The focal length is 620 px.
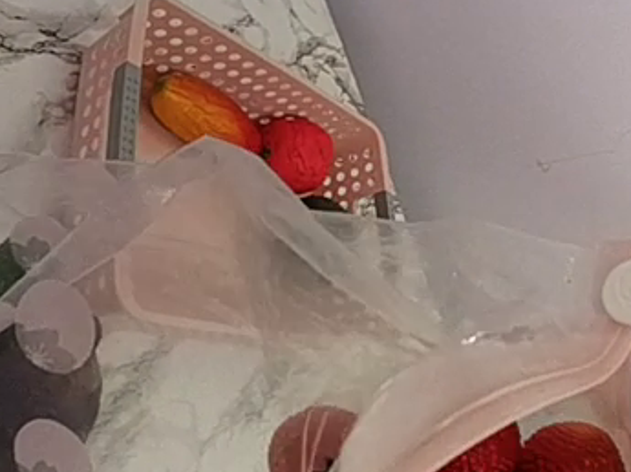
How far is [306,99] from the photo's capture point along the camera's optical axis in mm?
508

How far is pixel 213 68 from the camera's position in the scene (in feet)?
1.47

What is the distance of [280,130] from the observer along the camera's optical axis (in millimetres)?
510

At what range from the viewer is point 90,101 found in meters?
0.37

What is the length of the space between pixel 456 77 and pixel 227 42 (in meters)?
0.39

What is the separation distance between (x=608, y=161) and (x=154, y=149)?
50.9 centimetres

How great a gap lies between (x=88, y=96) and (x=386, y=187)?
28.6 centimetres

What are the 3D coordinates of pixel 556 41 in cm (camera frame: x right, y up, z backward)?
(28.1, 22.2, -65.4)

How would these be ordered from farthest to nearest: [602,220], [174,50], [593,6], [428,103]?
1. [428,103]
2. [602,220]
3. [593,6]
4. [174,50]

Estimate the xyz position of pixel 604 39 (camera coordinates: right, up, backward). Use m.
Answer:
(0.330, 0.219, -0.625)

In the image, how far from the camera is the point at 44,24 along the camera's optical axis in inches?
15.13

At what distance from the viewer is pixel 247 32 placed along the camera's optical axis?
58.2cm

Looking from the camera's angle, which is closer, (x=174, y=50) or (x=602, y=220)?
(x=174, y=50)

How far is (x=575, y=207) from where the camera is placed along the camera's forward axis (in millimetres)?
694

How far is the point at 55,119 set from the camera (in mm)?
380

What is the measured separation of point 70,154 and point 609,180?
1.901 feet

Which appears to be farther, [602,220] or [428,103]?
[428,103]

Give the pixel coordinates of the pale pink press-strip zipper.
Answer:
(505, 392)
